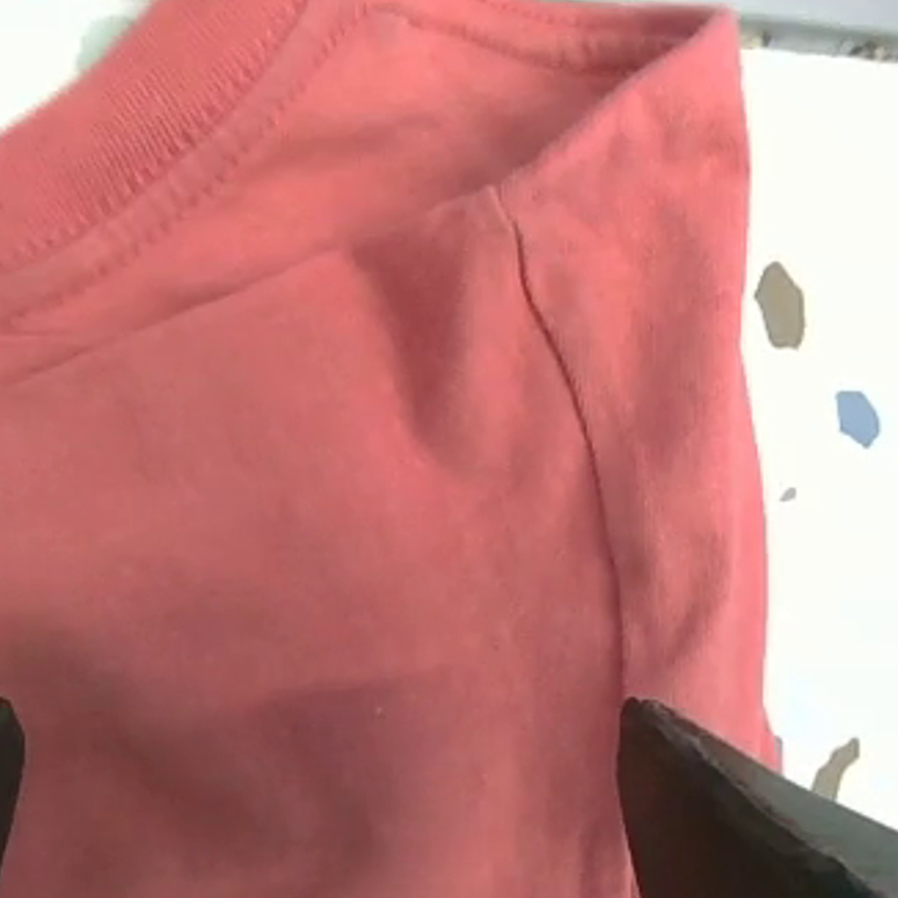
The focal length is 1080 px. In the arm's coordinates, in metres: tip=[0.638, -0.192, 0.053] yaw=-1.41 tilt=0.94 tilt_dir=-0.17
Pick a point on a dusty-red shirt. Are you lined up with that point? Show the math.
Dusty-red shirt: at (301, 560)
Going straight down, the gripper lands at: (251, 697)
Error right in the image ~ 0.009 m
Error up in the image ~ 0.022 m
Image right, in the arm's axes = (cos(yaw), sin(yaw)) = (cos(-1.41), sin(-1.41)) = (0.160, -0.987)
Image up, in the arm's axes = (-sin(yaw), cos(yaw)) = (0.987, 0.160)
Move = error right * image right + error up * image up = 0.009 * (0.160, -0.987) + 0.022 * (0.987, 0.160) = (0.023, -0.005) m
Target = tip + move = (0.638, -0.192) + (0.023, -0.005) = (0.661, -0.197) m
Distance to move = sqrt(0.023**2 + (-0.005)**2) = 0.024 m
Lined up (within 0.02 m)? 0.024 >= 0.02, so no
